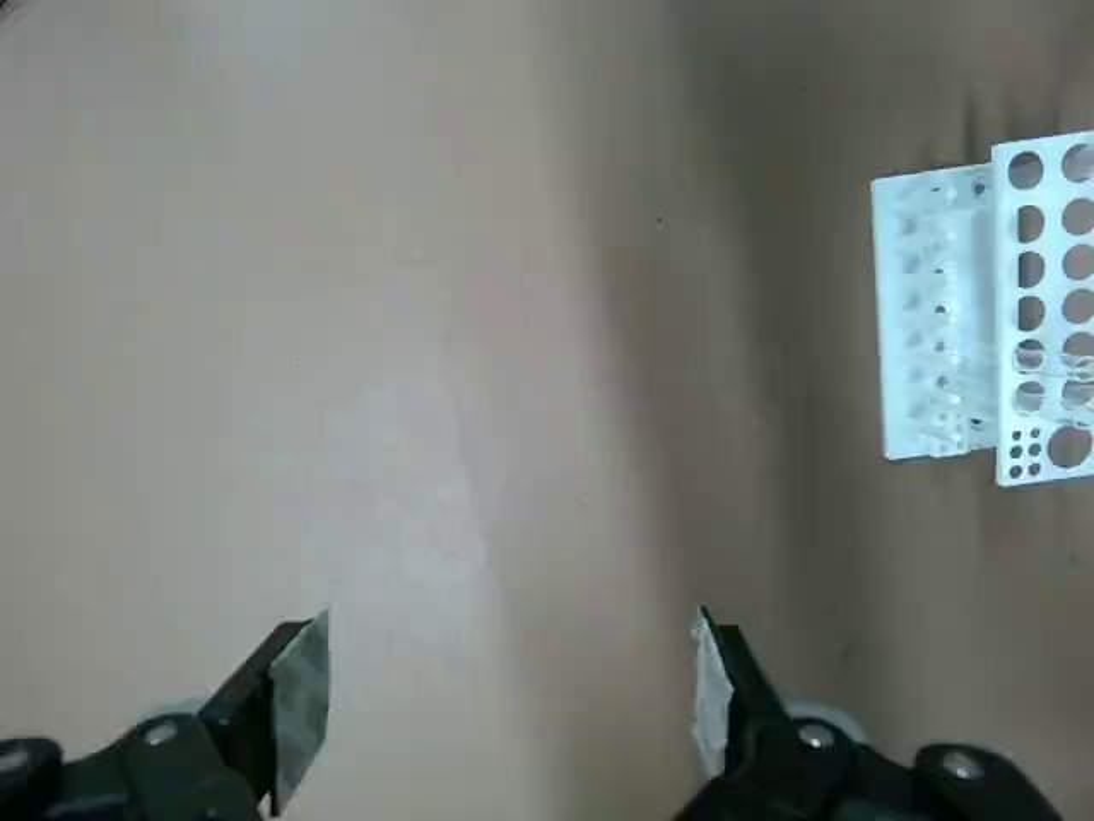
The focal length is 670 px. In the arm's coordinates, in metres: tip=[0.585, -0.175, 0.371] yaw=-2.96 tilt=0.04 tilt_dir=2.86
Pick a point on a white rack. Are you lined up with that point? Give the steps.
White rack: pixel (1009, 325)
Spot straight below the gripper: (528, 414)
Gap right in the picture ~ 0.317 m
Gap up in the picture ~ 0.070 m
Picture right, in the arm's axes = (cos(yaw), sin(yaw)) = (cos(-2.96), sin(-2.96)) = (-0.984, -0.181)
Picture up, in the arm's axes = (-sin(yaw), cos(yaw)) = (0.181, -0.984)
Move = gap right * picture right + gap up * picture up = 0.317 * (-0.984, -0.181) + 0.070 * (0.181, -0.984) = (-0.299, -0.126) m
New position = tip + move = (0.585, -0.175) + (-0.299, -0.126) = (0.286, -0.301) m
Distance to move = sqrt((-0.299)**2 + (-0.126)**2) = 0.324 m
Lined up (within 0.02 m)? 0.324 >= 0.02, so no
